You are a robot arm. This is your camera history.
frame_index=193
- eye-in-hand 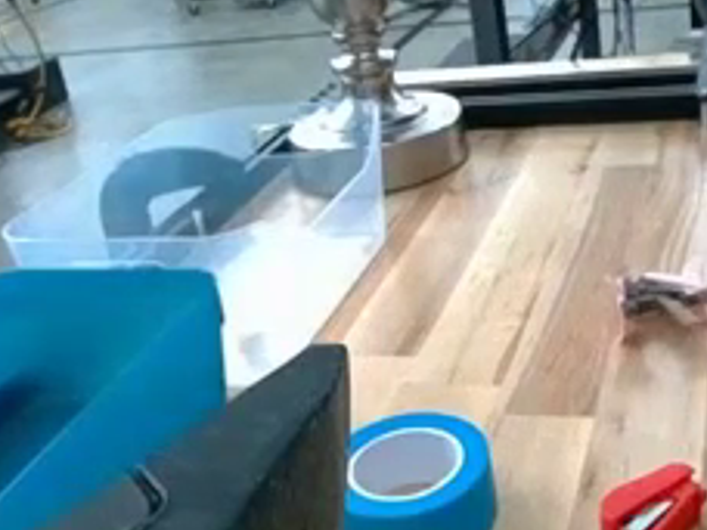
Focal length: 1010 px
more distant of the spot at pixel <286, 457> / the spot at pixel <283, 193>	the spot at pixel <283, 193>
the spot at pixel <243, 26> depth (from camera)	5.400 m
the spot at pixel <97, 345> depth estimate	0.489 m
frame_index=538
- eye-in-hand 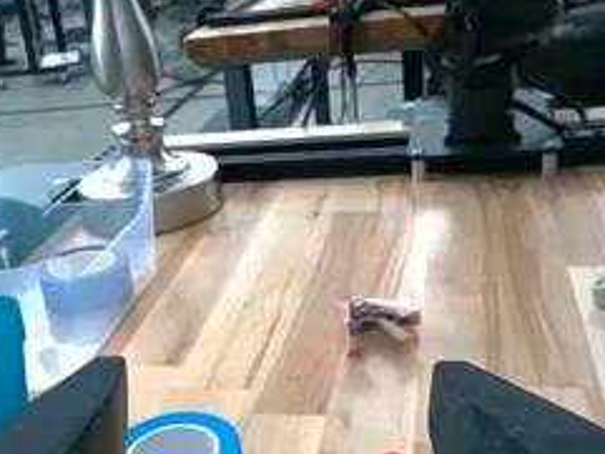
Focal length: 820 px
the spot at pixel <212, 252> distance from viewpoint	0.650 m
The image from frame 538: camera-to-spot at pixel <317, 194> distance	0.757 m
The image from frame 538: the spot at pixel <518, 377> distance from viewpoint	0.443 m
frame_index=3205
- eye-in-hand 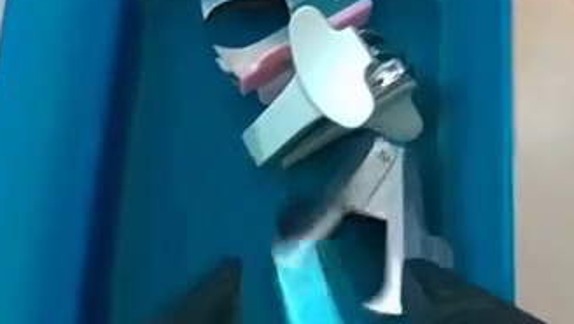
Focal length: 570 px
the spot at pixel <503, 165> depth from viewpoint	0.123 m
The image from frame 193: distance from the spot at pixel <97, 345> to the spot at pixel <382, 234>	0.204 m
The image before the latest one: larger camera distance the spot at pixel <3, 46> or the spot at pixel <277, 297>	the spot at pixel <3, 46>
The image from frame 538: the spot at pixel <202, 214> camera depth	0.717 m
